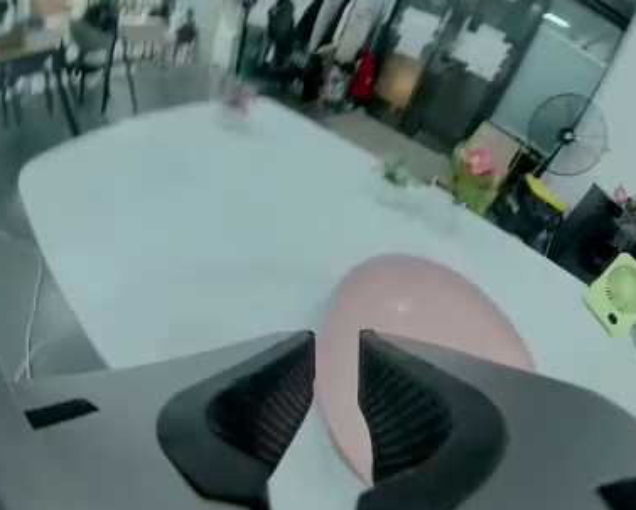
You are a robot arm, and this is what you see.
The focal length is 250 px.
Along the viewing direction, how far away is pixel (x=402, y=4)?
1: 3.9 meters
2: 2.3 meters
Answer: 2
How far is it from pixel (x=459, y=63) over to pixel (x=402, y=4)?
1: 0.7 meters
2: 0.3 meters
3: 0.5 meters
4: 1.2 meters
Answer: 4
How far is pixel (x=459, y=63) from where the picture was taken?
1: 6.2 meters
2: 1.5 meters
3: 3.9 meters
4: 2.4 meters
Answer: 4
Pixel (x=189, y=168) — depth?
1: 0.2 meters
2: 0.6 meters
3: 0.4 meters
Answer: 3
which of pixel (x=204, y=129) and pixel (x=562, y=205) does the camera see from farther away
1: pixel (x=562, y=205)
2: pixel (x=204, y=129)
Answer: 1
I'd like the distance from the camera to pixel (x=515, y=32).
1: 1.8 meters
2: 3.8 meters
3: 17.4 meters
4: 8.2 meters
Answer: 1
